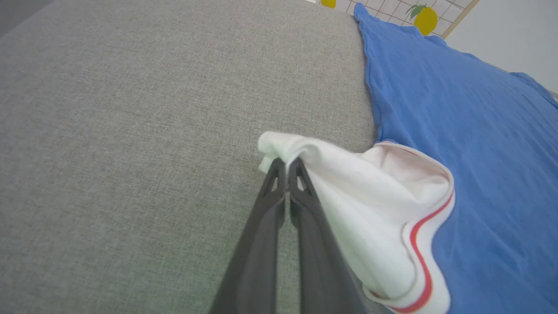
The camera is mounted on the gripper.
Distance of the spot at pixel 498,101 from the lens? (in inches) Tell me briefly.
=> I'd estimate 9.5 in.
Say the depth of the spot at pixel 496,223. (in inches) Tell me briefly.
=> 6.0 in.
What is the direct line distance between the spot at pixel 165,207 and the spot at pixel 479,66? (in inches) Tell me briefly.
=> 16.8 in
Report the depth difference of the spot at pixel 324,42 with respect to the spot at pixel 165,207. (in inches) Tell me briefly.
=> By about 4.2 in.
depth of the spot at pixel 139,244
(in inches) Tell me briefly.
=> Somewhere near 4.6 in.
